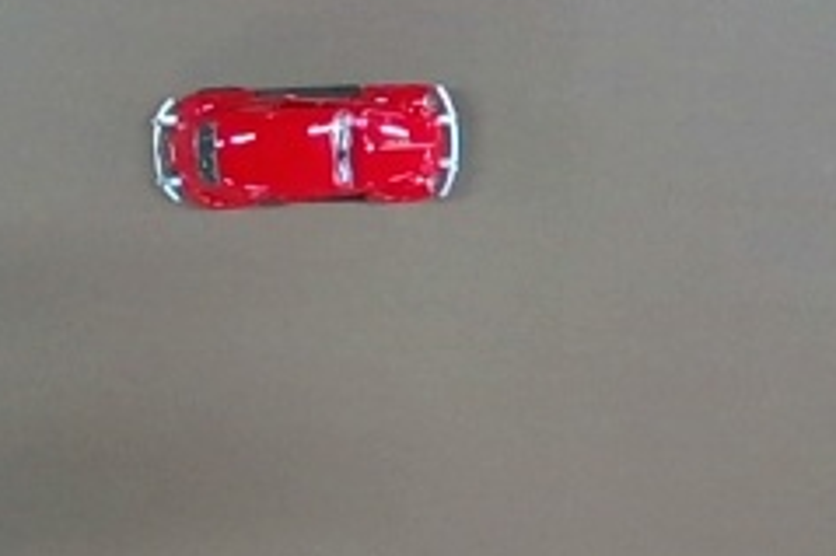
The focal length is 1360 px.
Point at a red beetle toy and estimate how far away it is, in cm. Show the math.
Location: (309, 148)
Edge pixels: (151, 151), (459, 141)
Size in the image = √((459 − 151)² + (151 − 141)²) = 308 px
Actual size ≈ 12.0 cm
Distance from the camera = focal length × actual size / size in the image = 1360 × 12.0 / 308 = 53.0 cm
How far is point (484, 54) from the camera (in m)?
0.529
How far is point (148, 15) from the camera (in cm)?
52.7
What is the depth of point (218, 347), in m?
0.552
